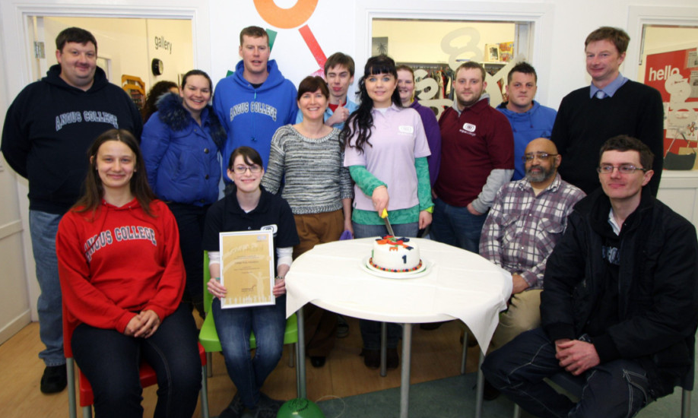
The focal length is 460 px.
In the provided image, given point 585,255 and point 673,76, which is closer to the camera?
point 585,255

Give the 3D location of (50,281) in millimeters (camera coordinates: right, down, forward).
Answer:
(-1589, 387, 2442)

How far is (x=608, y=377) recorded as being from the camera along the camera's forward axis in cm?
166

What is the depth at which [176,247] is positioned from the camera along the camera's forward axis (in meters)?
2.04

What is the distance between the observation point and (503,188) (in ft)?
8.14

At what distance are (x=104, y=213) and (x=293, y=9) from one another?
6.73 ft

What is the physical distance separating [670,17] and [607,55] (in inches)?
62.6

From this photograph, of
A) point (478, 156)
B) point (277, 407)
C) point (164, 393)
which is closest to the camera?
point (164, 393)

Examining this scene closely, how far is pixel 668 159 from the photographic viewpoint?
368 centimetres

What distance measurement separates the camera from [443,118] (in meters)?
3.00

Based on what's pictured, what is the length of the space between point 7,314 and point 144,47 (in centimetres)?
338

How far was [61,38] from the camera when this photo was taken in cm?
231

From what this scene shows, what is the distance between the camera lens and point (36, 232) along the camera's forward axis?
2.44 meters

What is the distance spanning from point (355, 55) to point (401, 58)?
1.32m

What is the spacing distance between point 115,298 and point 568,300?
1887mm

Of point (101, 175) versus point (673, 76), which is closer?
point (101, 175)

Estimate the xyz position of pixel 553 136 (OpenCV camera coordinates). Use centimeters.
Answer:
(123, -44, 274)

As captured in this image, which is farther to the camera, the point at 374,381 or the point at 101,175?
the point at 374,381

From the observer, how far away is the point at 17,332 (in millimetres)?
3160

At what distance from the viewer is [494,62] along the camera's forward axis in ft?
12.2

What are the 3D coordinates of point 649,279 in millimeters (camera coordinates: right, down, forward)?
(1148, 269, 1722)

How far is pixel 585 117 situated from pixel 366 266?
1.57m

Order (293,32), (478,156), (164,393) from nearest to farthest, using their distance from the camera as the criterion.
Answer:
(164,393), (478,156), (293,32)
